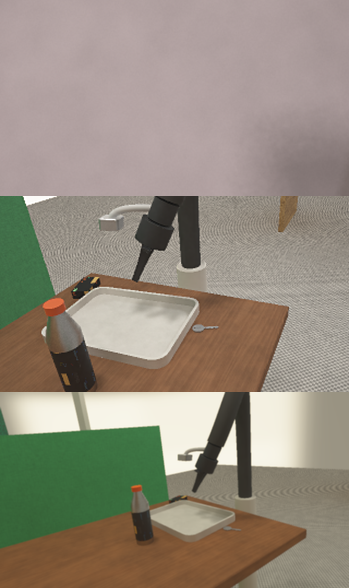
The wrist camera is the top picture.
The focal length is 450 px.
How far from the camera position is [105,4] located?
222mm

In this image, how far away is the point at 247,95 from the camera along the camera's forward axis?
21.4 cm

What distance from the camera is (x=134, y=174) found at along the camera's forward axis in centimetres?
21.5

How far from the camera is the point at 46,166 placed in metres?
0.218

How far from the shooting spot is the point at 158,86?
0.217 metres

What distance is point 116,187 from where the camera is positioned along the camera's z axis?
0.215 meters
